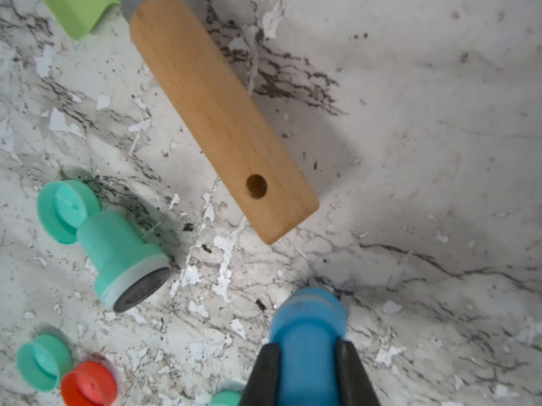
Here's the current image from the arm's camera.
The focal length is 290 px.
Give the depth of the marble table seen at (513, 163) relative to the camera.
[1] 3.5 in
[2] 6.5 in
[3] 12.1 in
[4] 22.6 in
1
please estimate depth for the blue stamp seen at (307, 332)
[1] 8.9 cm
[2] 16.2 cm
1
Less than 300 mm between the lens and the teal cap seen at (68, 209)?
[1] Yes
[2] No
1
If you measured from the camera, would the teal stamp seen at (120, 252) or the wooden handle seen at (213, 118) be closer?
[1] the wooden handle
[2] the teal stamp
1
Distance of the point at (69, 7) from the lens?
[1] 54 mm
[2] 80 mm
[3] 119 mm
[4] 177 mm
3
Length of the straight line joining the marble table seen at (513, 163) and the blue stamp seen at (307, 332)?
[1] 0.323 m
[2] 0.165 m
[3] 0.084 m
3
